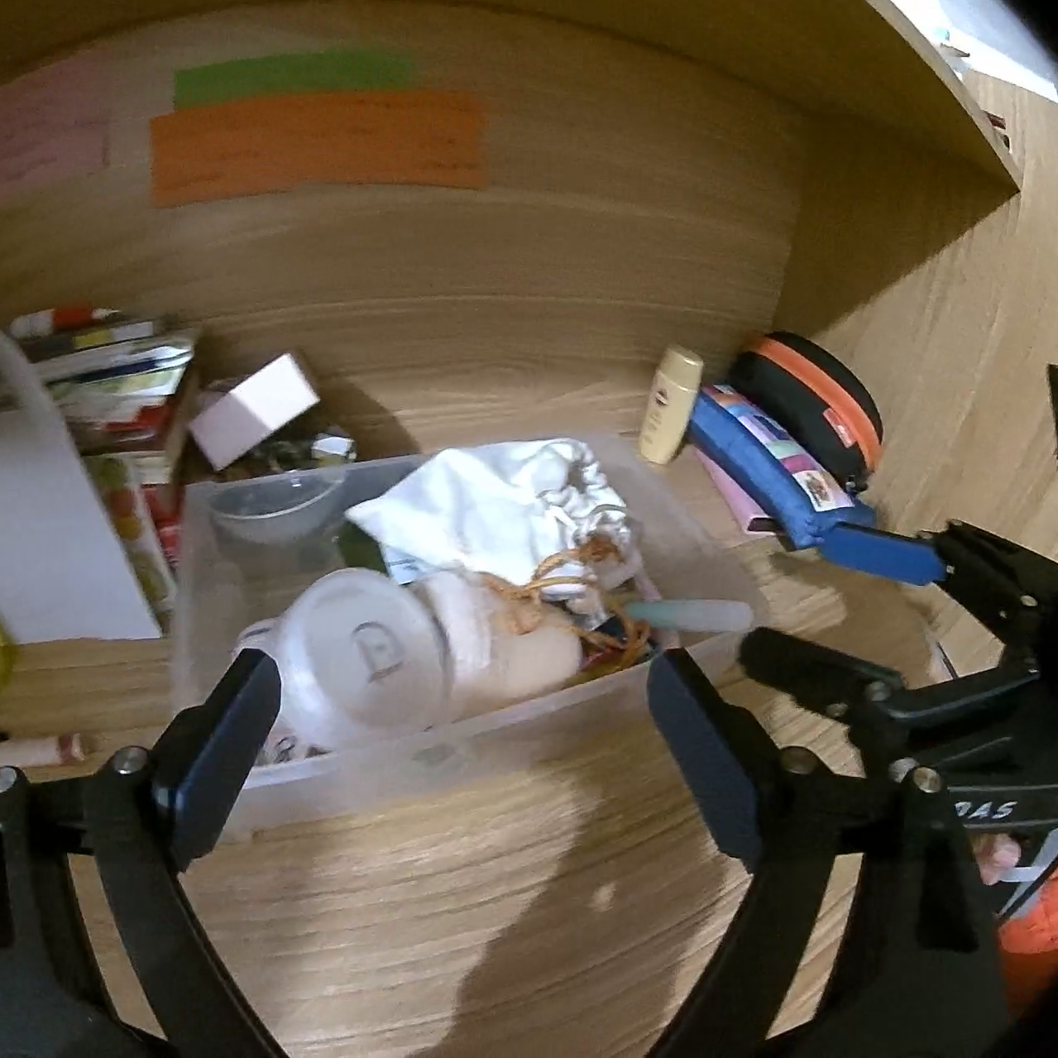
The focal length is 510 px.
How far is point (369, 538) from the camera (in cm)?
27.0
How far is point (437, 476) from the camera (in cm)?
21.4
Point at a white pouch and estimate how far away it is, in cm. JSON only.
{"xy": [503, 507], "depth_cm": 20.6}
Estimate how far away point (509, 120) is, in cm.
25.1
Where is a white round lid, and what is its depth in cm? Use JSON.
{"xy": [361, 656], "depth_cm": 16.4}
